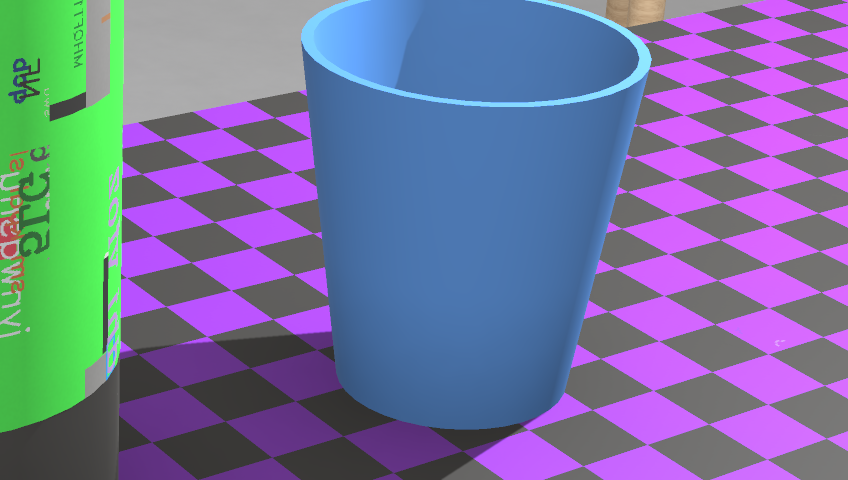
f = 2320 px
Say the depth of the cup at (465, 195).
Options: 54.5cm | 225.3cm | 110.8cm | 26.8cm
-> 54.5cm
Looking at this photo, is the surface at (279, 75) or the surface at (85, 314) farther from where the picture was taken?
Options: the surface at (85, 314) | the surface at (279, 75)
-> the surface at (279, 75)
distance from camera to the surface at (111, 378)?
Options: 174.9cm | 94.7cm | 51.2cm | 323.2cm
-> 51.2cm
In the actual world, the surface at (85, 314) is how far from the cup at (465, 195)?
Options: 10.1cm | 21.6cm
-> 10.1cm
